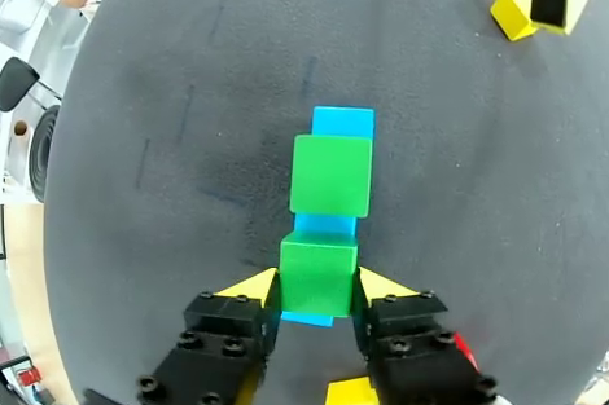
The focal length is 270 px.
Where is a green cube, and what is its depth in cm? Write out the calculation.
Pixel: (331, 166)
Edges: (292, 173), (369, 177)
Span in the image = √((369 - 292)² + (177 - 173)²) = 77 px
Physical span ≈ 3.1 cm
Depth = focal length · physical span / span in the image = 270 · 3.1 / 77 = 10.9 cm
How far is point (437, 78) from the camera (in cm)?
15.8
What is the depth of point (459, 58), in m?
0.157
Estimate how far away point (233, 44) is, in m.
0.180
